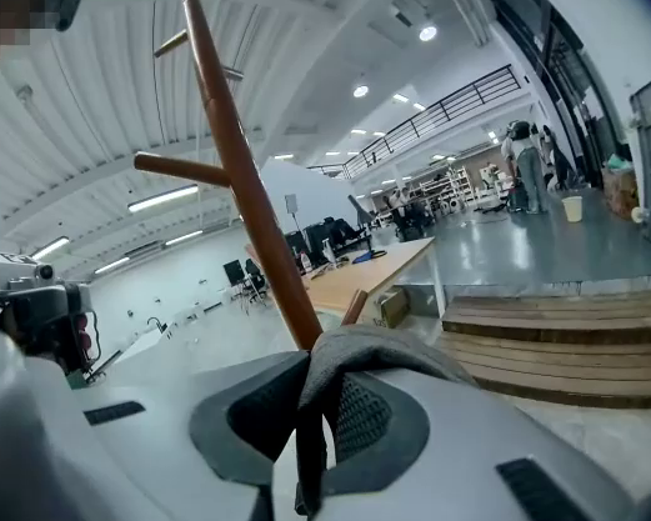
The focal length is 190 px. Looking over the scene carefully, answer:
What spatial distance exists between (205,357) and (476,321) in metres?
3.38

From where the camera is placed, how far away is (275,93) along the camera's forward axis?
5.831ft

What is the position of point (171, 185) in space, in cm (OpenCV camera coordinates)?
(-269.8, -134.3, 263.1)

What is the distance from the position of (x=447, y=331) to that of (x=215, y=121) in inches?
63.28

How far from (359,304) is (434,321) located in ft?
5.56

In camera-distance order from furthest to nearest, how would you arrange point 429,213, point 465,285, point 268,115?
point 429,213 > point 268,115 > point 465,285

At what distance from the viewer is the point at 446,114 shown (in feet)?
12.43

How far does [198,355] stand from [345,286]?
3.07 m

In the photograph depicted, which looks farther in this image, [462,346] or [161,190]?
[161,190]

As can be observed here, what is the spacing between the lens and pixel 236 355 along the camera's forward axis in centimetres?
224.7

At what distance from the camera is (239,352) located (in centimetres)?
231.0

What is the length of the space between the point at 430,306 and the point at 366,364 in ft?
6.02

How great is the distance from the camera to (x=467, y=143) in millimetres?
3885

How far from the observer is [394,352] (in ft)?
0.28

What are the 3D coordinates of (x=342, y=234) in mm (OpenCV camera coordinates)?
(471, -708, 5030)

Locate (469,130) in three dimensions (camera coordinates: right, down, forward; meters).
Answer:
(3.760, -3.387, 3.681)

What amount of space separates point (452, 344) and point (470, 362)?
0.666 ft

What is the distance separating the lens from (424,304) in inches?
64.99

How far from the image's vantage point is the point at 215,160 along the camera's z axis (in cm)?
258.4

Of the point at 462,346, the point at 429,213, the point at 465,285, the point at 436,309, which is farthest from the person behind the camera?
the point at 429,213

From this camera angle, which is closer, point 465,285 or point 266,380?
point 266,380

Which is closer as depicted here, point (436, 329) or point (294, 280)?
point (294, 280)

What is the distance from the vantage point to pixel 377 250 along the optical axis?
1.53m
